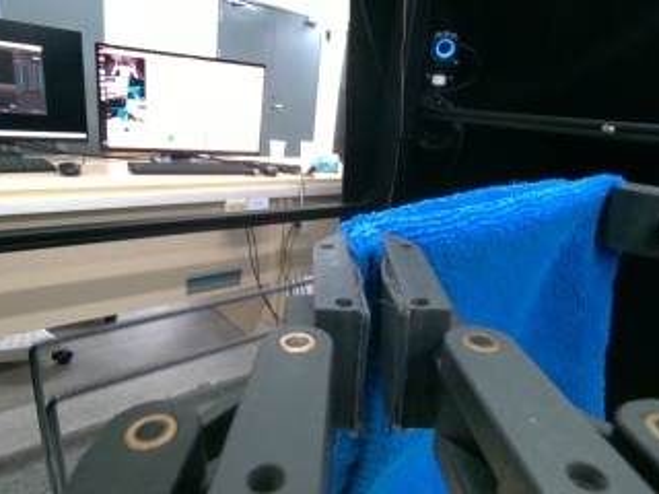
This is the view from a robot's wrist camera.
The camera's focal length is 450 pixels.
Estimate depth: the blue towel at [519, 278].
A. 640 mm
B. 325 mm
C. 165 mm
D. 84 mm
C.
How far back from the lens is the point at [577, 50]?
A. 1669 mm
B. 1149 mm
B.
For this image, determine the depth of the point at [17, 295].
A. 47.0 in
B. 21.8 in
A.
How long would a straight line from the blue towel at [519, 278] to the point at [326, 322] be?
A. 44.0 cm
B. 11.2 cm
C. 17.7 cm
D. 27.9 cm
B.
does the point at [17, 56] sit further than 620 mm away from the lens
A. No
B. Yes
B.
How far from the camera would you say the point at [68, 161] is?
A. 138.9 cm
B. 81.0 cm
A.
